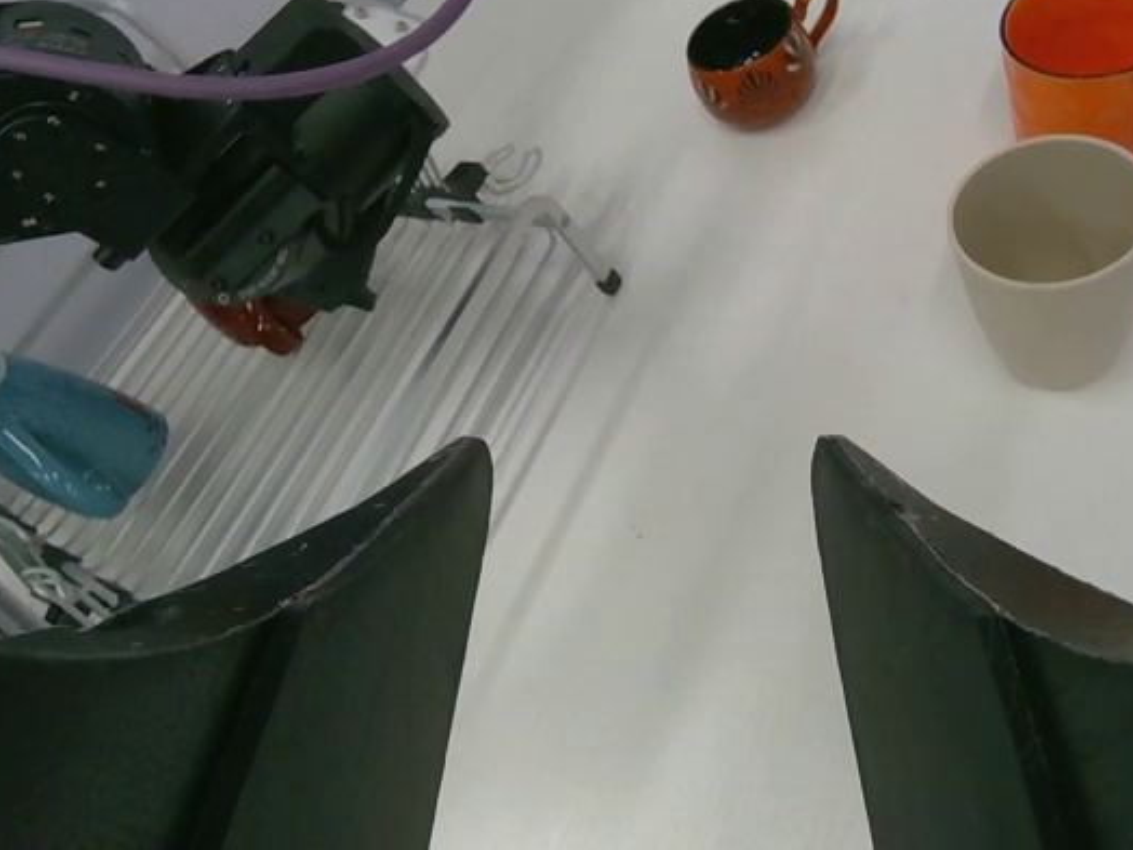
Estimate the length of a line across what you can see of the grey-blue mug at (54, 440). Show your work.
Actual span ≈ 7.4 cm
Opposite edges: (32, 491), (83, 378)
Span in pixels = √((83 - 32)² + (491 - 378)²) = 124 px
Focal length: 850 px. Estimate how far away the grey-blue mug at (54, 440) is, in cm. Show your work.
Distance from the camera = focal length × actual span / span in pixels = 850 × 7.4 / 124 = 50.7 cm
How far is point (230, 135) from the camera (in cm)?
30.5
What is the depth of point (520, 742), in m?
0.411
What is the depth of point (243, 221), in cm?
32.3
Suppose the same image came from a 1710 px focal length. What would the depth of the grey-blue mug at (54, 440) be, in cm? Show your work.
Distance from the camera = focal length × actual span / span in pixels = 1710 × 7.4 / 124 = 102.0 cm
